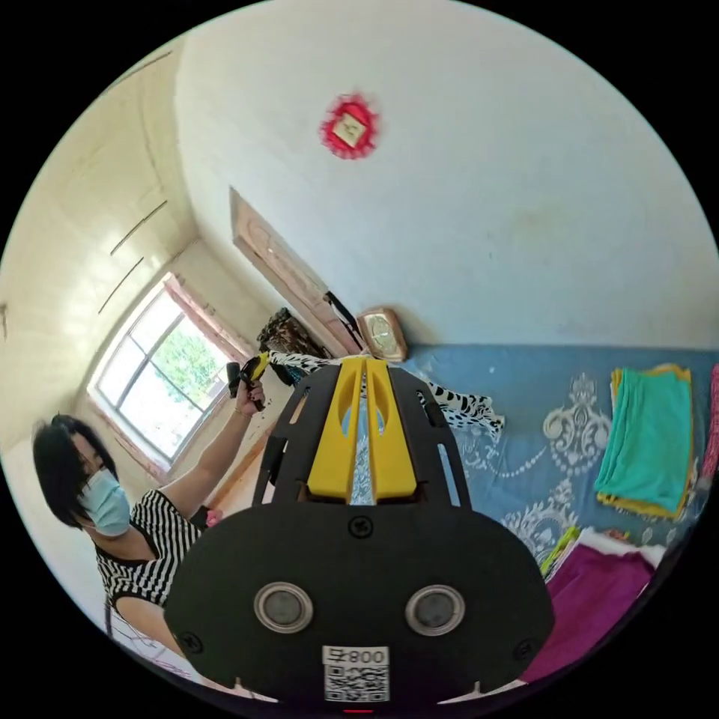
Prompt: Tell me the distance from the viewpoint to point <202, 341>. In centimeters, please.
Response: 256.9 centimeters

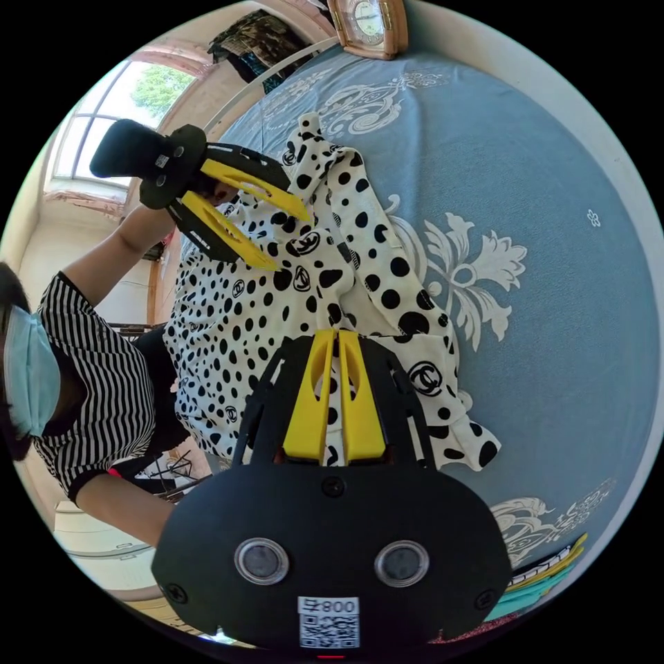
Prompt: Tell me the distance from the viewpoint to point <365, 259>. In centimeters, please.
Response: 17.4 centimeters

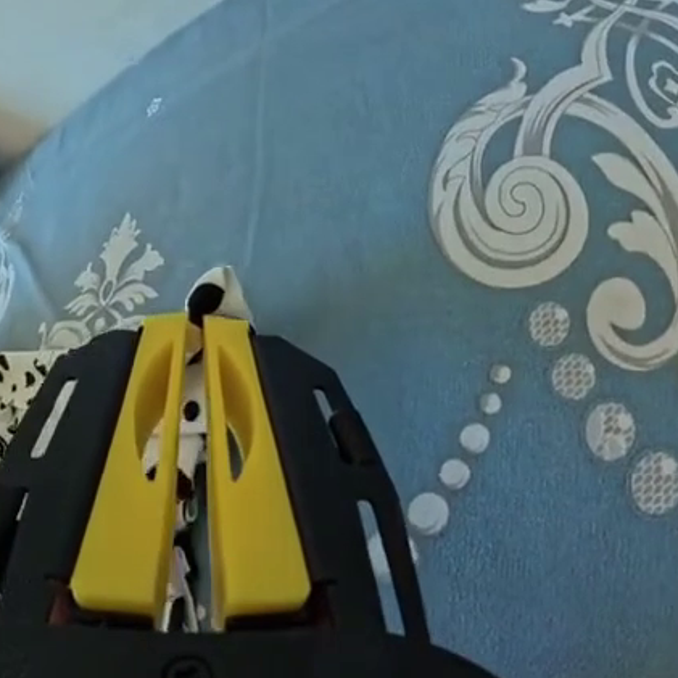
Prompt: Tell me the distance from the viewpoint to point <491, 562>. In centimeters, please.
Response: 12.7 centimeters

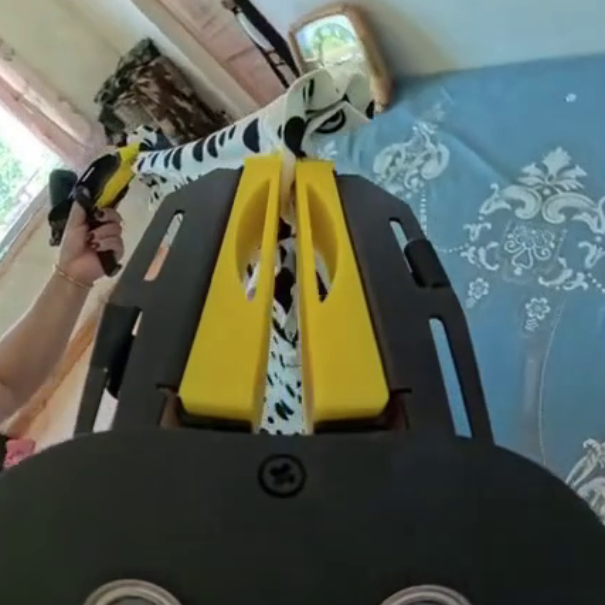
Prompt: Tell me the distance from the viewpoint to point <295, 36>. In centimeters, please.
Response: 98.6 centimeters

